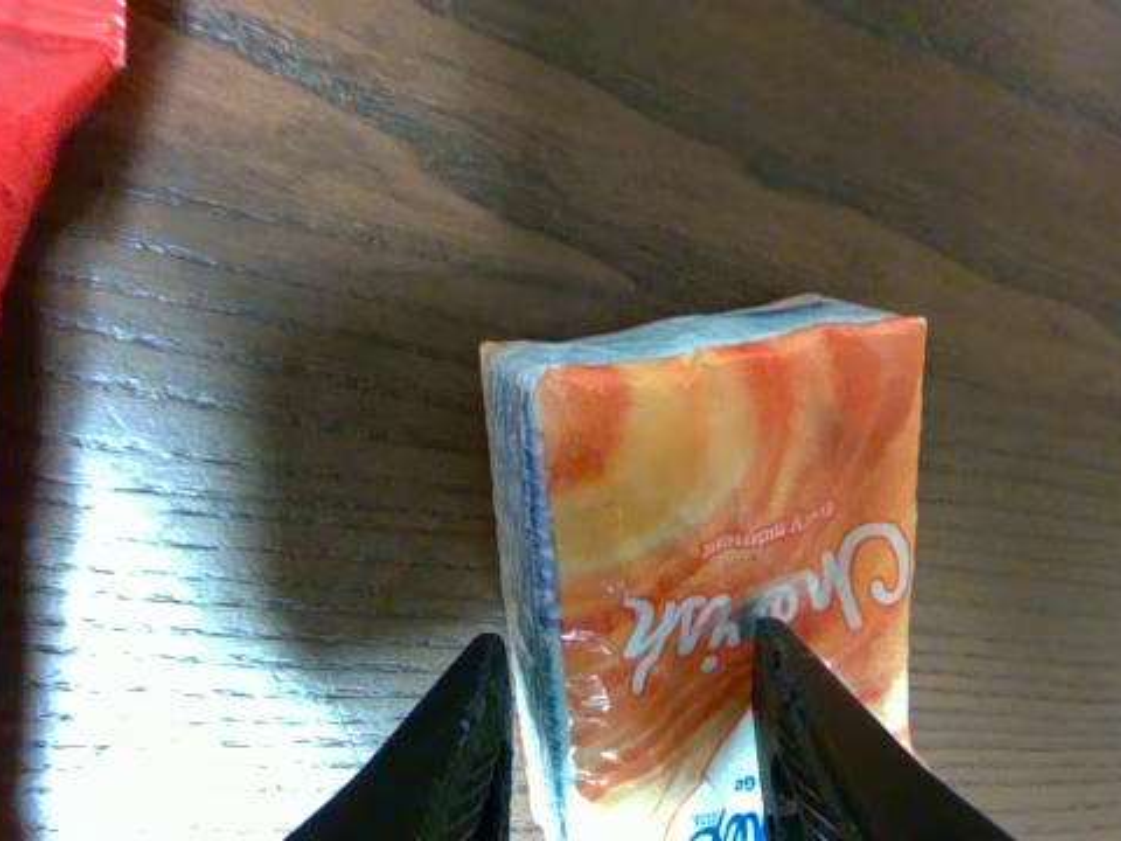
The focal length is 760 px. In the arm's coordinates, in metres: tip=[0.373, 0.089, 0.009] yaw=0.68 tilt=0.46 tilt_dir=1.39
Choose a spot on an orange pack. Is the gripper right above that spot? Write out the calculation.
Orange pack: pixel (715, 515)
Going straight down, the gripper lands at: (610, 695)
Error right in the picture ≈ 0.009 m
Error up in the picture ≈ 0.024 m
Picture right, in the arm's axes = (cos(yaw), sin(yaw)) = (cos(0.68), sin(0.68)) = (0.778, 0.629)
Picture up, in the arm's axes = (-sin(yaw), cos(yaw)) = (-0.629, 0.778)
Move = error right · picture right + error up · picture up = 0.009 · (0.778, 0.629) + 0.024 · (-0.629, 0.778) = (-0.008, 0.024) m
Goal = tip + move = (0.373, 0.089) + (-0.008, 0.024) = (0.365, 0.113) m
Distance to move = √((-0.008)² + 0.024²) = 0.025 m
Lined up (within 0.02 m)? 0.025 ≥ 0.02, so no
